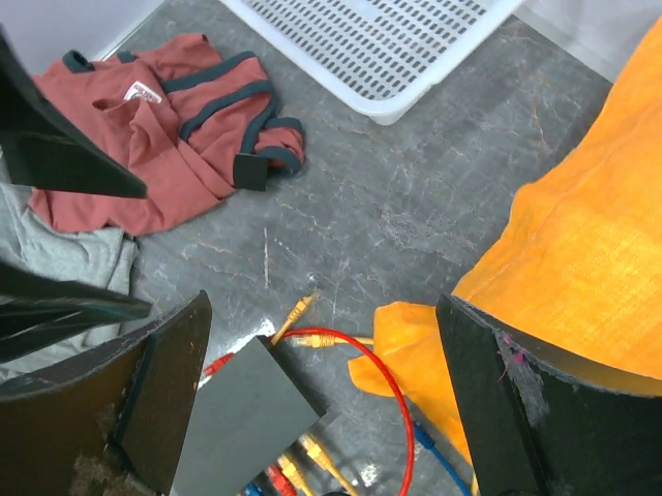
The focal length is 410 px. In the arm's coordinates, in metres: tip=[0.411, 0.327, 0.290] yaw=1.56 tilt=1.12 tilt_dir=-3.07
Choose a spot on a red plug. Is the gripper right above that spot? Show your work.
Red plug: at (274, 475)
Where the gripper would land: (372, 335)
Offset right in the picture ≈ -0.094 m
Offset up in the picture ≈ -0.127 m
Picture right, in the arm's axes = (cos(yaw), sin(yaw)) = (cos(1.56), sin(1.56)) = (0.011, 1.000)
Picture up, in the arm's axes = (-sin(yaw), cos(yaw)) = (-1.000, 0.011)
Move = offset right · picture right + offset up · picture up = -0.094 · (0.011, 1.000) + (-0.127) · (-1.000, 0.011) = (0.126, -0.095) m
New position = tip + move = (0.411, 0.327) + (0.126, -0.095) = (0.537, 0.232) m
Distance to move = √(0.126² + (-0.095)²) = 0.158 m
Lined up (within 0.02 m)? 0.158 ≥ 0.02, so no
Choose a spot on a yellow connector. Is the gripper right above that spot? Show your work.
Yellow connector: at (313, 448)
Where the gripper would land: (372, 335)
Offset right in the picture ≈ -0.056 m
Offset up in the picture ≈ -0.103 m
Picture right, in the arm's axes = (cos(yaw), sin(yaw)) = (cos(1.56), sin(1.56)) = (0.011, 1.000)
Picture up, in the arm's axes = (-sin(yaw), cos(yaw)) = (-1.000, 0.011)
Move = offset right · picture right + offset up · picture up = -0.056 · (0.011, 1.000) + (-0.103) · (-1.000, 0.011) = (0.102, -0.057) m
New position = tip + move = (0.411, 0.327) + (0.102, -0.057) = (0.513, 0.270) m
Distance to move = √(0.102² + (-0.057)²) = 0.117 m
Lined up (within 0.02 m)? 0.117 ≥ 0.02, so no
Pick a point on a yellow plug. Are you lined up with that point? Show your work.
Yellow plug: at (300, 309)
Where the gripper would land: (372, 335)
Offset right in the picture ≈ -0.071 m
Offset up in the picture ≈ 0.026 m
Picture right, in the arm's axes = (cos(yaw), sin(yaw)) = (cos(1.56), sin(1.56)) = (0.011, 1.000)
Picture up, in the arm's axes = (-sin(yaw), cos(yaw)) = (-1.000, 0.011)
Move = offset right · picture right + offset up · picture up = -0.071 · (0.011, 1.000) + 0.026 · (-1.000, 0.011) = (-0.027, -0.071) m
New position = tip + move = (0.411, 0.327) + (-0.027, -0.071) = (0.384, 0.256) m
Distance to move = √((-0.027)² + (-0.071)²) = 0.076 m
Lined up (within 0.02 m)? 0.076 ≥ 0.02, so no
